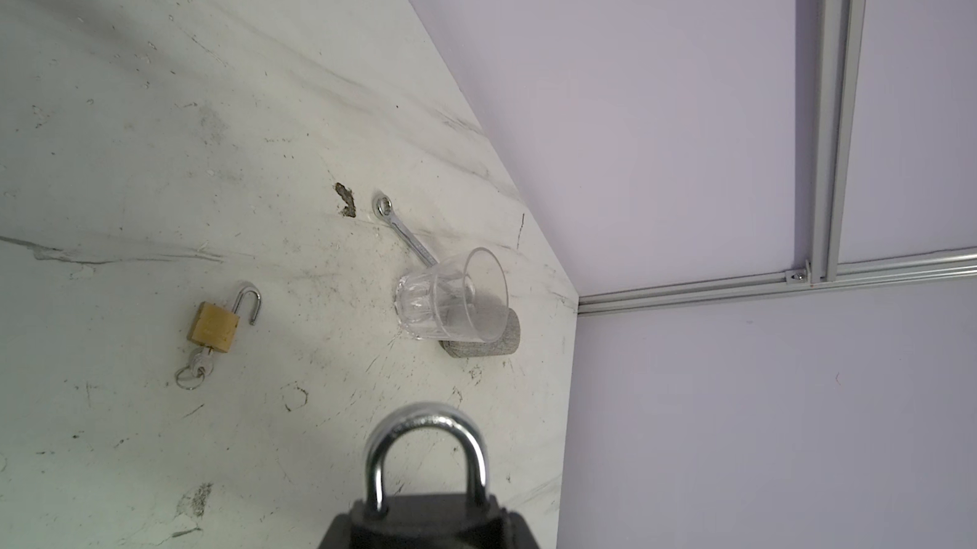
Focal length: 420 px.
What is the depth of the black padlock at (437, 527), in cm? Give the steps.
True size ≈ 3.1 cm
Endpoints: (352, 527), (501, 527)
Apparent size = 501 - 352 = 149 px
Depth = focal length * true size / apparent size = 420 * 3.1 / 149 = 8.7 cm
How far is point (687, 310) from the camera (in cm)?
79.7
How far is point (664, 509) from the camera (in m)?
0.673
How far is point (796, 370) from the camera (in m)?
0.656
